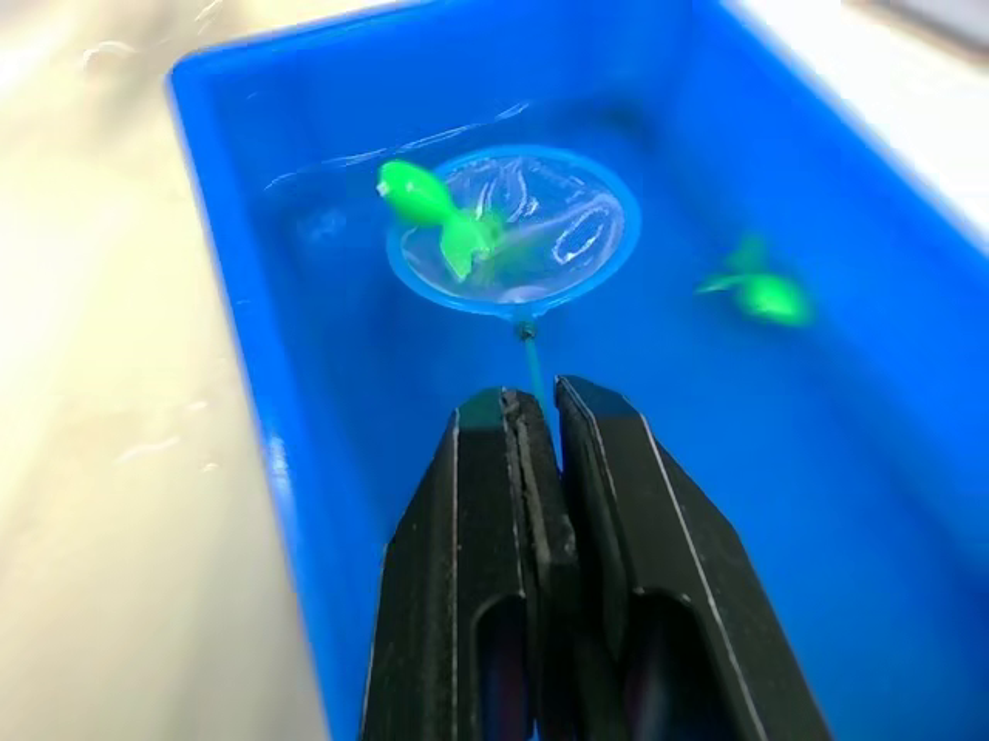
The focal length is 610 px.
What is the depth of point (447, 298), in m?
0.171
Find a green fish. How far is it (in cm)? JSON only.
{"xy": [767, 297], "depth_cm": 19.4}
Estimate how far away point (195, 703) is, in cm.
15.2
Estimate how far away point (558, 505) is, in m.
0.067
